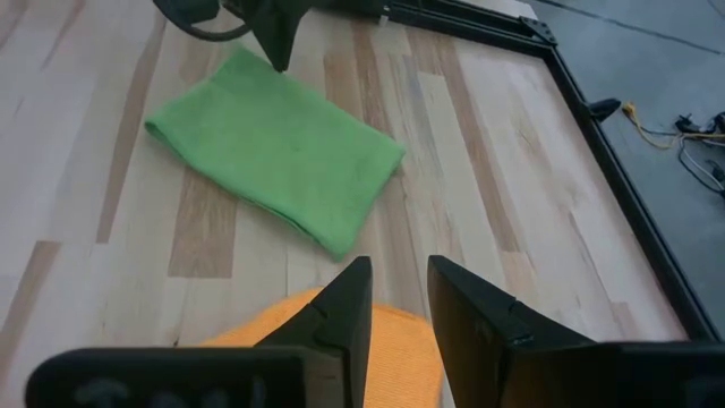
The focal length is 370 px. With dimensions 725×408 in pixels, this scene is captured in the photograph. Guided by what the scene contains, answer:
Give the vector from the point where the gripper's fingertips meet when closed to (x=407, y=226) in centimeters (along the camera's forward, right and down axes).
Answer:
(25.8, 3.2, 0.2)

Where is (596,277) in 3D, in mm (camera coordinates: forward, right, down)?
(412, 263, 81)

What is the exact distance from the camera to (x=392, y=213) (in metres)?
0.37

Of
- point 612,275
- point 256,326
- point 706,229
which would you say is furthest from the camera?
point 706,229

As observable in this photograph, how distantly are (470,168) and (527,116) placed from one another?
0.558 ft

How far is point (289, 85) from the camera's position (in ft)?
1.31

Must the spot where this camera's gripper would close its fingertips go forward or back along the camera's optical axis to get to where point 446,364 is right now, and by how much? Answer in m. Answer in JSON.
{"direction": "back", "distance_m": 0.020}

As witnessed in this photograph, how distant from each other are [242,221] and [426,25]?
43.6cm

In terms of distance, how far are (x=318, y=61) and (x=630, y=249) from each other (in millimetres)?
453

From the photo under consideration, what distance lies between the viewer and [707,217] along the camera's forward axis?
2.13 m

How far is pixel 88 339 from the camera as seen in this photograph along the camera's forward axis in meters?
0.24

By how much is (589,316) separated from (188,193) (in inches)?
16.19

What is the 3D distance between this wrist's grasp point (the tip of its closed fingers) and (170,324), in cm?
22.0

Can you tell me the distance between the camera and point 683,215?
81.66 inches

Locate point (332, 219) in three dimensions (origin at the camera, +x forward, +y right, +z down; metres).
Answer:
(0.341, -0.029, 0.013)

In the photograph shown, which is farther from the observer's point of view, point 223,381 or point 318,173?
point 318,173

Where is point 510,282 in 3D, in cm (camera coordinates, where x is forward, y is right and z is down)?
(37.0, 14.8, 7.8)

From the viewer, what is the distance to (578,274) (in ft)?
1.33

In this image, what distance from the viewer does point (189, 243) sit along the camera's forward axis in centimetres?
29.2

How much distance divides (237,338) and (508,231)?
296mm

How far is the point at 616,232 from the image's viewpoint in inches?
18.21

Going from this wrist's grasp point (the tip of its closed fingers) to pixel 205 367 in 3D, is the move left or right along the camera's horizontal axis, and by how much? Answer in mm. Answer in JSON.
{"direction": "left", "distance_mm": 26}

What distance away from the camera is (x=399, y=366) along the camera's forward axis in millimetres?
287

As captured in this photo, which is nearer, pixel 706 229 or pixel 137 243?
pixel 137 243

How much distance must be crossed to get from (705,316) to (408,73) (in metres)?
0.45

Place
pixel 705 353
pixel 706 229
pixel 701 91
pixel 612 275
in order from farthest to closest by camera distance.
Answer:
pixel 701 91 > pixel 706 229 > pixel 612 275 > pixel 705 353
